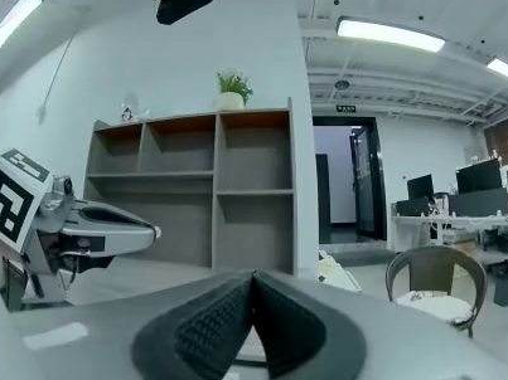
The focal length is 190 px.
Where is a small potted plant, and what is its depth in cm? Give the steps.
Location: (235, 93)
Endpoints: (220, 91), (252, 90)
Size in the image = sqrt((252 - 220)^2 + (91 - 90)^2) = 32 px
Real size: about 12.0 cm
Depth = focal length * real size / size in the image = 190 * 12.0 / 32 = 71.2 cm
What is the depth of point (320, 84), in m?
2.718
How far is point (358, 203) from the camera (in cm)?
360.0
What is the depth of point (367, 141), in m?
3.401
